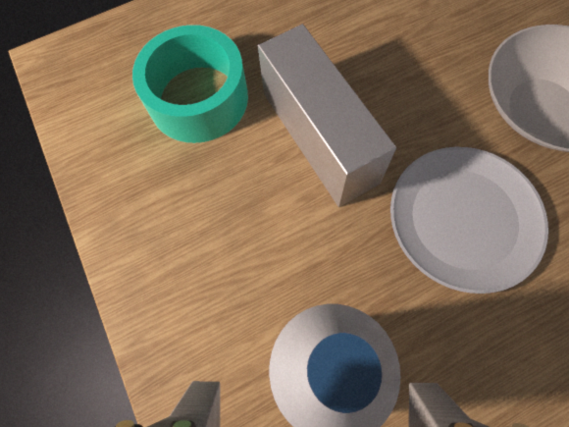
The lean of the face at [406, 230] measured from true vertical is 70 deg.
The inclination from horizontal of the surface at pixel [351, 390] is 0 deg.
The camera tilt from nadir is 19 deg.
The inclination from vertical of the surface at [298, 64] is 90 deg.
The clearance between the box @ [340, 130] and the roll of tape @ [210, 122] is 16 millimetres.
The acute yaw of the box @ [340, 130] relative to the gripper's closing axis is 60 deg.
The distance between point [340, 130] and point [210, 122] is 124 millimetres.
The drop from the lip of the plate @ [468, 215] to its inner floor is 7 millimetres.
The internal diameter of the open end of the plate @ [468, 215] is 126 millimetres.
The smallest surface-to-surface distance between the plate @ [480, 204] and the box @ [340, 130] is 13 millimetres.
